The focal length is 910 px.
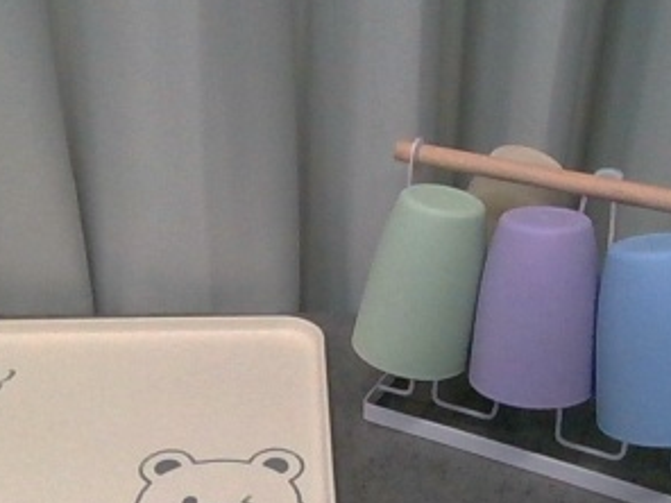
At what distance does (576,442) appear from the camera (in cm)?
59.4

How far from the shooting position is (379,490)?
560 millimetres

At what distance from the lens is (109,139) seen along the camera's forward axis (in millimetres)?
706

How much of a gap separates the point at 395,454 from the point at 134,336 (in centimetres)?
25.3

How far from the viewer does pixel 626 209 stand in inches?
22.19

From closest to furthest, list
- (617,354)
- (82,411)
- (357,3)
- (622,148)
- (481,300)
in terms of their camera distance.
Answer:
(617,354) → (481,300) → (82,411) → (357,3) → (622,148)

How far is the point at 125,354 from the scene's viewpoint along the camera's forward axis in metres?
0.703

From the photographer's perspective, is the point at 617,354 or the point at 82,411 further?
the point at 82,411

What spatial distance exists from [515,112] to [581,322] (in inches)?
9.58

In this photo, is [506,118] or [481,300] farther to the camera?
[506,118]

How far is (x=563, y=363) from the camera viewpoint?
536 millimetres

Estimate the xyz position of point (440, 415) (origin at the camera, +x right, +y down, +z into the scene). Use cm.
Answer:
(7.3, 11.5, 62.4)

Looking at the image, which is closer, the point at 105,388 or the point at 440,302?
the point at 440,302

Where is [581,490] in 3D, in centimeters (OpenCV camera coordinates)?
(15.5, 15.1, 56.4)

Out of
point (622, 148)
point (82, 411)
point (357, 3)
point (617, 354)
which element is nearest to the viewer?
point (617, 354)

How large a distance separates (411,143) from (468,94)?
6.01 inches

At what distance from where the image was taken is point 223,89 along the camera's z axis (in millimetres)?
682

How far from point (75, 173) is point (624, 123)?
1.447 feet

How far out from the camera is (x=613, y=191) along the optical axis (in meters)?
0.549

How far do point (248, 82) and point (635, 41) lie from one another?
30.0cm

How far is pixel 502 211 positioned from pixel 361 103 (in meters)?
0.177

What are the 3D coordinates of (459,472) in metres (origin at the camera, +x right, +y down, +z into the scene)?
(0.080, 0.144, 0.579)

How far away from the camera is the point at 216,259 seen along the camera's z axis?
2.448 feet
